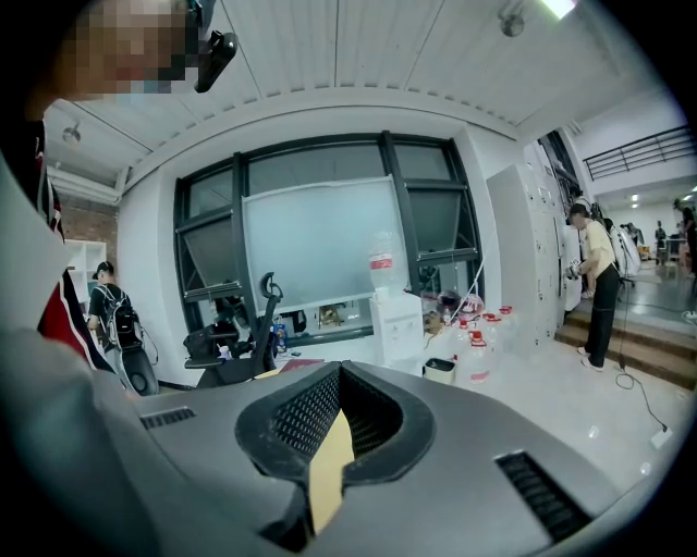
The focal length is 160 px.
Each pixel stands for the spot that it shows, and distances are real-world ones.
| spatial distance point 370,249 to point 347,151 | 133.8 cm. |
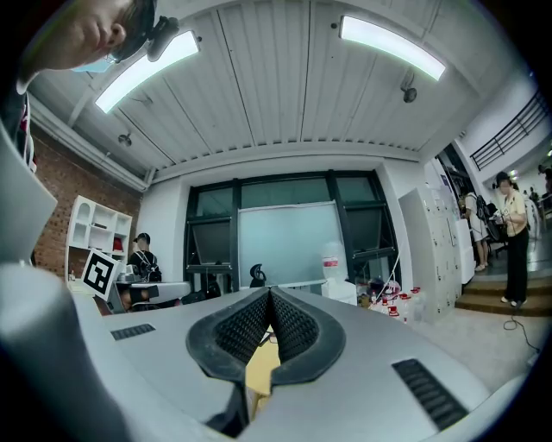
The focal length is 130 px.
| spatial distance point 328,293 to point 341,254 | 42.9 cm. |
